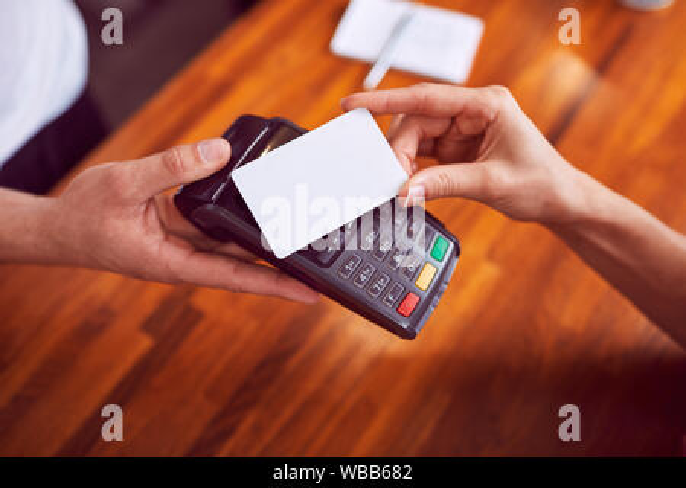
Question: Can you tell me which is farther away, pixel (496, 417) or pixel (680, 139)? Reply in plain English.
Answer: Checking pixel (496, 417) against pixel (680, 139), the farther from the camera turns out to be pixel (680, 139).

Question: From where this photo was taken, how far away is pixel (302, 229)? Reply in plain English.
Answer: From the lens, pixel (302, 229) is about 0.351 m away.

Question: What distance is the payment terminal from the camera at? Reply in plain English.
Answer: In camera coordinates, the payment terminal has a depth of 0.366 m.

Question: How far off is the payment terminal located at (348, 250) from pixel (398, 67)? Reply in plain English.
Answer: Pixel (398, 67) and the payment terminal located at (348, 250) are 0.217 m apart.

Question: Pixel (680, 139) from pixel (496, 417), distance? Reply in plain English.
Answer: The estimated distance from pixel (496, 417) to pixel (680, 139) is 0.276 m.

Question: What's the distance to pixel (398, 67) from the camera position? Reply in plain English.
Answer: The range from the camera to pixel (398, 67) is 0.512 m.

